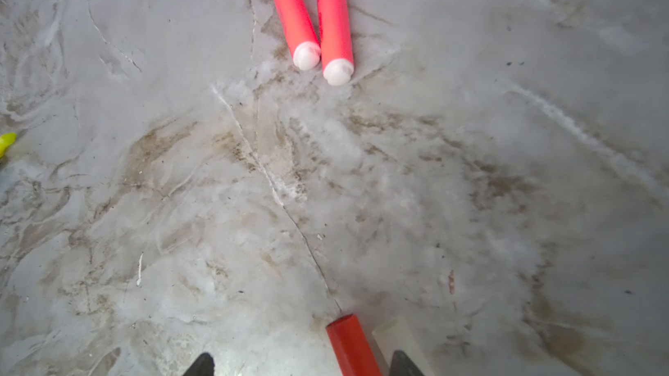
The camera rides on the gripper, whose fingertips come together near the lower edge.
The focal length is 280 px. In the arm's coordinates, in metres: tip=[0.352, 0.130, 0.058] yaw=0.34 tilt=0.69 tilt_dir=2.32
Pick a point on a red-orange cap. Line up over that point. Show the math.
Red-orange cap: pixel (358, 368)
Spot straight below the gripper: (326, 342)
Gap right in the image: about 0.015 m
Gap up in the image: about -0.008 m
Image right, in the arm's axes = (cos(yaw), sin(yaw)) = (cos(0.34), sin(0.34)) = (0.943, 0.333)
Image up, in the arm's axes = (-sin(yaw), cos(yaw)) = (-0.333, 0.943)
Move = gap right * image right + gap up * image up = 0.015 * (0.943, 0.333) + (-0.008) * (-0.333, 0.943) = (0.017, -0.003) m
Goal = tip + move = (0.352, 0.130) + (0.017, -0.003) = (0.369, 0.127) m
Distance to move = sqrt(0.017^2 + (-0.003)^2) = 0.017 m
Lined up before the move (within 0.02 m)? 0.017 < 0.02, so yes
